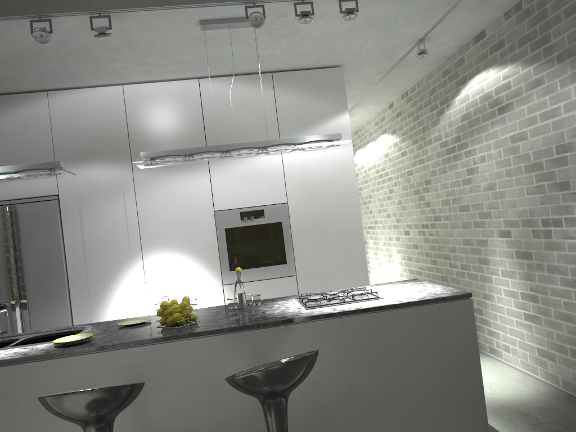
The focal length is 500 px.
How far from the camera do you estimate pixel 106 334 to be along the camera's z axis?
302 centimetres

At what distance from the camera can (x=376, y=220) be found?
26.8ft

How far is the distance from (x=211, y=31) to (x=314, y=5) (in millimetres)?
797

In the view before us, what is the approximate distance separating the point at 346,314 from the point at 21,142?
11.2 ft

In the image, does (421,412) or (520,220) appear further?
(520,220)

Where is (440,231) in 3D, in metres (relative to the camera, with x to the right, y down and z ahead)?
(1.75, 0.18, 5.71)

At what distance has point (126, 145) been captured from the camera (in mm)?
4615

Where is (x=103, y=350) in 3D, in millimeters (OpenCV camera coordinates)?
(-1006, 731, 2717)

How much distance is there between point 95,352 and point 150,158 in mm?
1360

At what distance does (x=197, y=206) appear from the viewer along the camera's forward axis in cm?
467

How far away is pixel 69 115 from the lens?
180 inches

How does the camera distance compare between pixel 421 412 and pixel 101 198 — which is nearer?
pixel 421 412

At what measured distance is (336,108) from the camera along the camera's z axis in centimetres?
486

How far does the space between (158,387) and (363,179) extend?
20.9ft

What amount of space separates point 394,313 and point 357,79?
3.27 metres

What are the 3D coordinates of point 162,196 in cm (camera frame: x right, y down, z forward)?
(-116, -18, 464)

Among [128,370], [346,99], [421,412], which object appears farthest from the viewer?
[346,99]

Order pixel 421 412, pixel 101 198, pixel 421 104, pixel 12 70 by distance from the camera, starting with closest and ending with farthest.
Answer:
1. pixel 421 412
2. pixel 12 70
3. pixel 101 198
4. pixel 421 104

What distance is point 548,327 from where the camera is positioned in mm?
3921

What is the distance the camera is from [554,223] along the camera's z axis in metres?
3.70

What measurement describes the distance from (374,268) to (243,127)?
182 inches

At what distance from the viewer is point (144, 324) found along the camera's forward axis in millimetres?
3245
